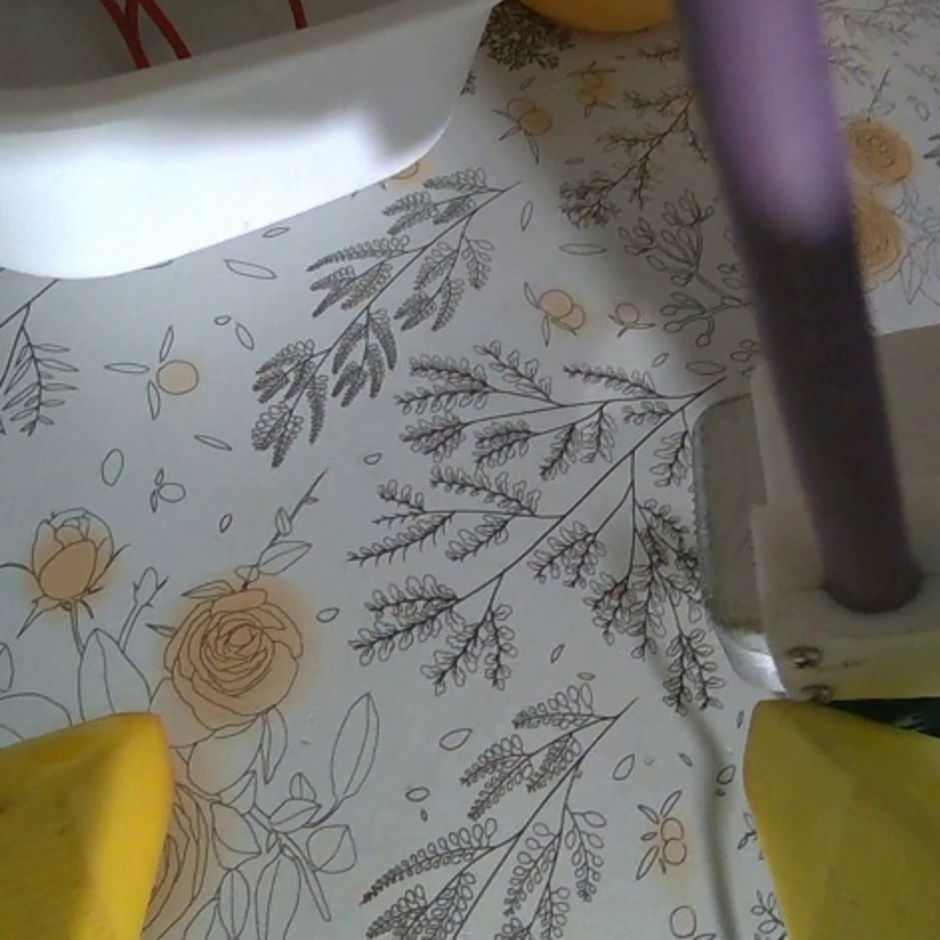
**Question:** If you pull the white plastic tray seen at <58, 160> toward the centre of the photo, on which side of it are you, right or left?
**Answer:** right

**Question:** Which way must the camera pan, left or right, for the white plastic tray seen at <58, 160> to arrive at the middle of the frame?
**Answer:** left

